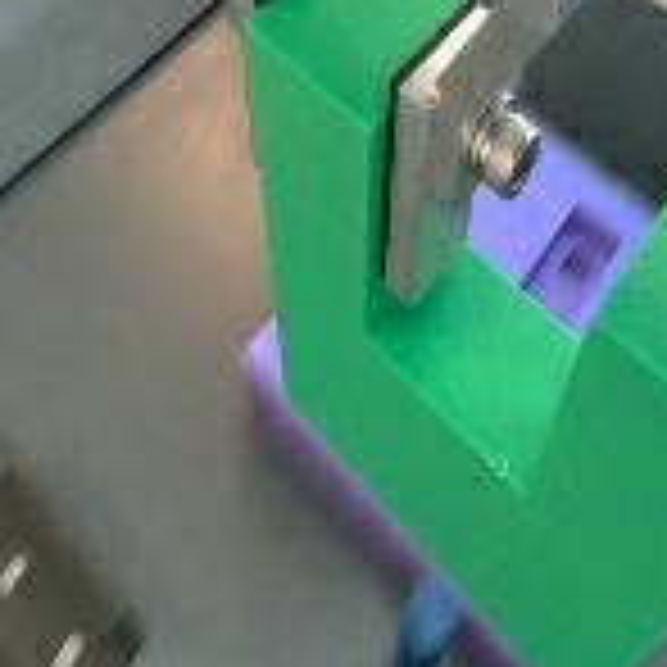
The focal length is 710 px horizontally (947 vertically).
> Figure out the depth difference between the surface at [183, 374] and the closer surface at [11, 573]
The gap is 6.7 centimetres.
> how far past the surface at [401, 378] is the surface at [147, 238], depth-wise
34.4 centimetres behind.
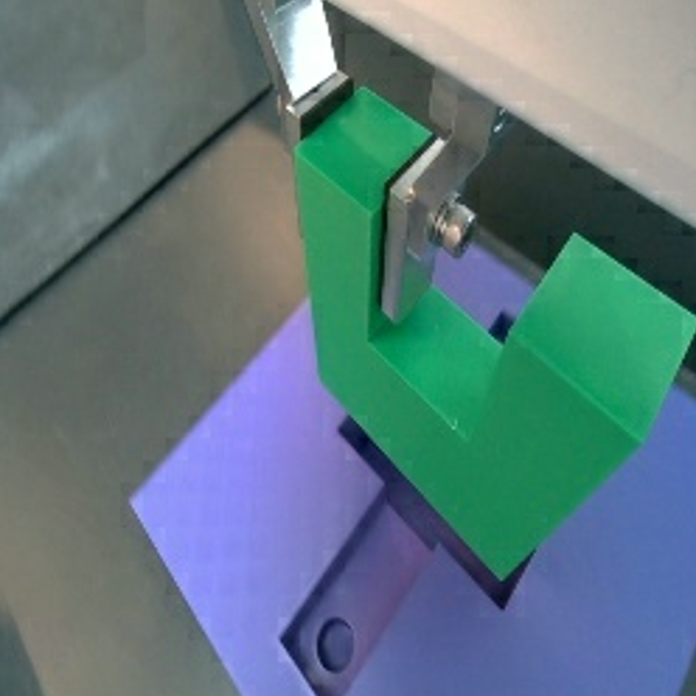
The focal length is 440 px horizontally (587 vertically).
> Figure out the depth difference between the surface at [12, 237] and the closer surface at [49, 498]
The gap is 7.2 centimetres.
